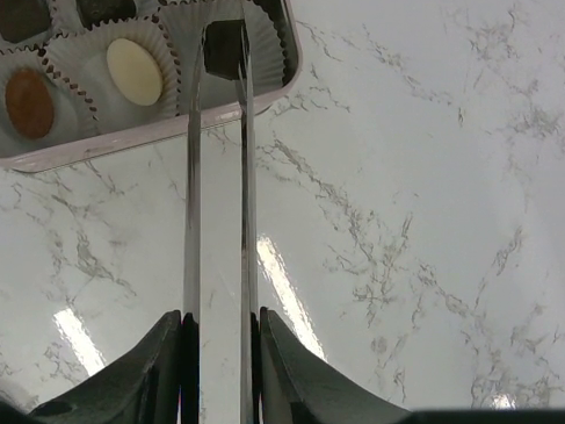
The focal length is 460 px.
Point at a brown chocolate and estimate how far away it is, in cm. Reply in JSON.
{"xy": [30, 112], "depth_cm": 25.6}
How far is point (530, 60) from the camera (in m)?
0.327
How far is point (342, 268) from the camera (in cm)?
32.1
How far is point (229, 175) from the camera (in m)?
0.301
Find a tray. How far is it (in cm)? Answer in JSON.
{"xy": [144, 135], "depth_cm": 25.5}
